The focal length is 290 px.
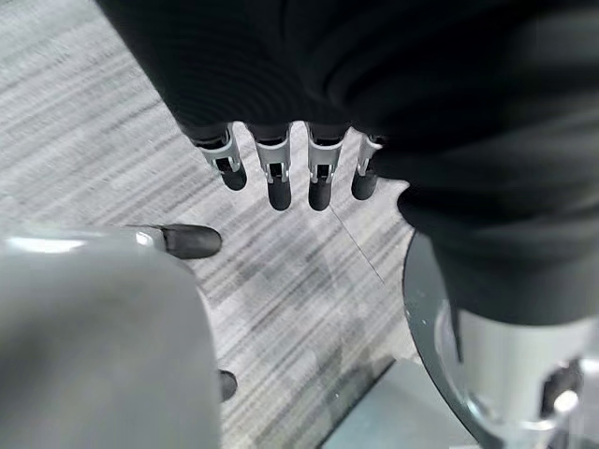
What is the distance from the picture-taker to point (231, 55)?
6.4 cm

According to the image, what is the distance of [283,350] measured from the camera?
1.931 ft

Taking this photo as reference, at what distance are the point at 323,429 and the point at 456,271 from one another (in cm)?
68.4

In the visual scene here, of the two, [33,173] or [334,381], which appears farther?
[334,381]

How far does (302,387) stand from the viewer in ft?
1.989

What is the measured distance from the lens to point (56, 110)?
1.436 feet

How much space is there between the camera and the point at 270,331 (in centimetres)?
57.7

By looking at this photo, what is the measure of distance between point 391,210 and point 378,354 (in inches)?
13.51

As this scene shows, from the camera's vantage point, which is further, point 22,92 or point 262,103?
point 22,92

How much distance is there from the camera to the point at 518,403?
0.230ft

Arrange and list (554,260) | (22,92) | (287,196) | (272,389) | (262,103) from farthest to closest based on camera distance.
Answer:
(272,389), (22,92), (287,196), (262,103), (554,260)

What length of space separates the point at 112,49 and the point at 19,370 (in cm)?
52.6

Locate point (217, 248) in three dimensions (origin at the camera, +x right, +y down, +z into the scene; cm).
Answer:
(-16.4, 1.2, 53.6)

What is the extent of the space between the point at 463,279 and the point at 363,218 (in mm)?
617

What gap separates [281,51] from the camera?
2.36 inches

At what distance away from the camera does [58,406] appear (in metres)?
0.158

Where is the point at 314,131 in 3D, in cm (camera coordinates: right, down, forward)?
(0.3, -4.4, 11.6)

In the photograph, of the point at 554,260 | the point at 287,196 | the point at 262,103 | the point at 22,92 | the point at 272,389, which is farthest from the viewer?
the point at 272,389

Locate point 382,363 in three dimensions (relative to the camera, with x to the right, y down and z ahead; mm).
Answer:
(178, 288, 689)

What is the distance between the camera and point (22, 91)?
42.0 cm

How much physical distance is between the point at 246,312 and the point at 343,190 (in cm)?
33.1

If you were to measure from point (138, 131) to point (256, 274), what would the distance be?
31.9cm

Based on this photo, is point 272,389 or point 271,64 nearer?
point 271,64
